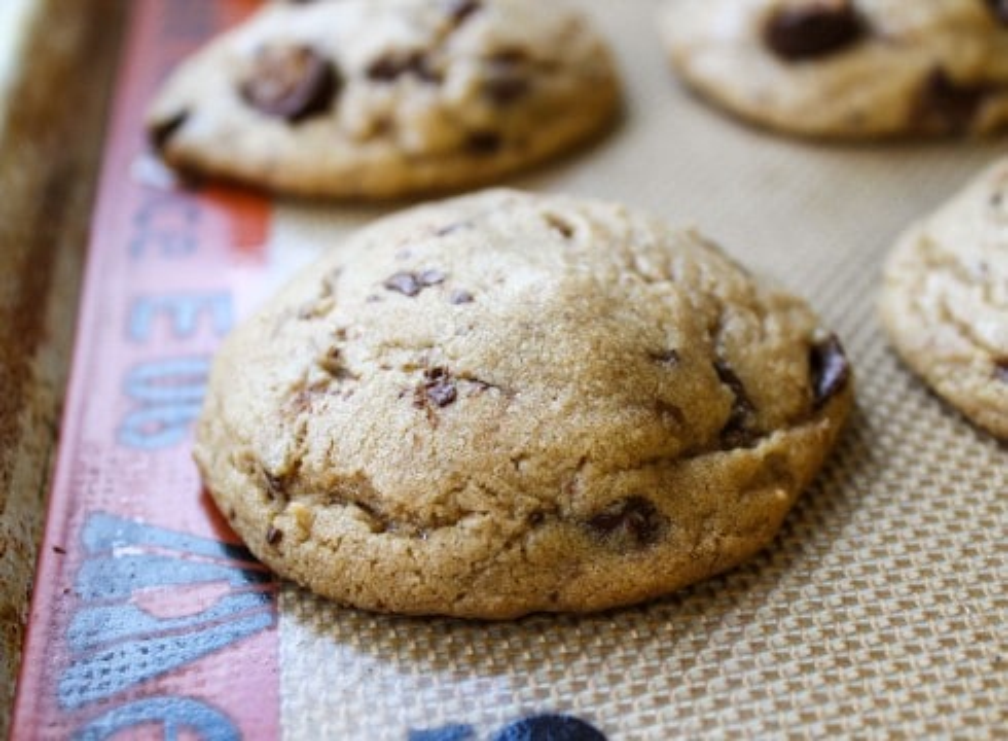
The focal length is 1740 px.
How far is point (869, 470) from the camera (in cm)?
23.6
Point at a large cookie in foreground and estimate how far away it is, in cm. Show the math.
Position in the image: (517, 414)
Edges: (202, 439), (850, 383)
Span in pixels = √((850 - 202)² + (439 - 383)²) = 650 px
True span ≈ 8.4 cm
Distance from the camera = focal length · true span / span in pixels = 1740 · 8.4 / 650 = 22.5 cm
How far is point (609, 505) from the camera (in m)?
0.218
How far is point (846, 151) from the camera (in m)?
0.299
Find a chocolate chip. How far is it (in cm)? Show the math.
Position in the image: (291, 83)
Edges: (243, 83), (338, 83)
Span in pixels = 338 - 243 = 95 px
True span ≈ 1.6 cm
Distance from the camera = focal length · true span / span in pixels = 1740 · 1.6 / 95 = 29.3 cm
